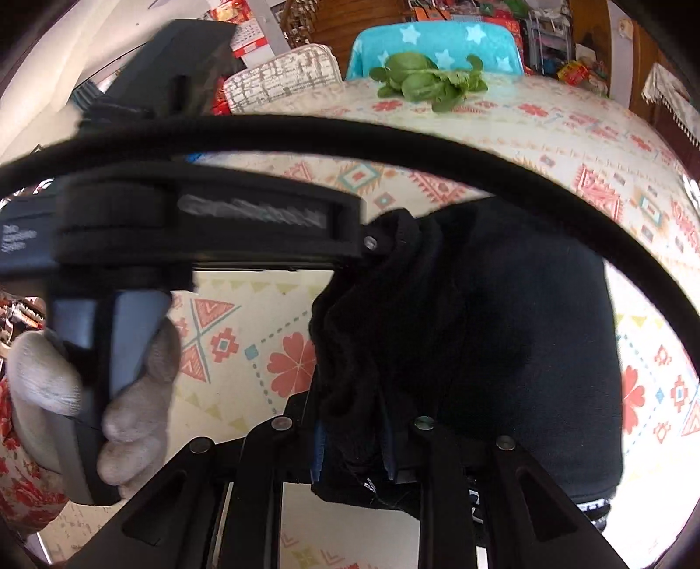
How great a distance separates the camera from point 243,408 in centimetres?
17.9

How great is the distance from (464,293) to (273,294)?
0.157m

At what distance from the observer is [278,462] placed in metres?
0.067

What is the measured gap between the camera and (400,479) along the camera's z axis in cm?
6.9

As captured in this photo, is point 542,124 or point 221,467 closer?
point 221,467

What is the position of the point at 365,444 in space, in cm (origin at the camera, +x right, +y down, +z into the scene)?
(0.8, 6.2, 10.2)

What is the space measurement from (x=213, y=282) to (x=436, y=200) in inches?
9.13

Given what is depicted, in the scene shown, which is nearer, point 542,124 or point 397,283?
point 397,283

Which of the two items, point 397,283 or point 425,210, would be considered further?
point 425,210

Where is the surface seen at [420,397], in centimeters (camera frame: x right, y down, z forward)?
(3.2, 4.2, 10.7)

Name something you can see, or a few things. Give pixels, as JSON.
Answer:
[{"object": "black cable", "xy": [393, 135]}, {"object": "teal star-patterned chair", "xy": [437, 44]}]

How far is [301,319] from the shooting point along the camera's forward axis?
20.1 centimetres

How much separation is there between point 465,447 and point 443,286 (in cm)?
7.1

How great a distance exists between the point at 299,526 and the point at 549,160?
1.310ft

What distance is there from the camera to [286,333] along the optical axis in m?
0.199

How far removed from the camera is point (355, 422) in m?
0.105

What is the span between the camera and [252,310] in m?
0.221

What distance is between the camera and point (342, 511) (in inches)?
4.99
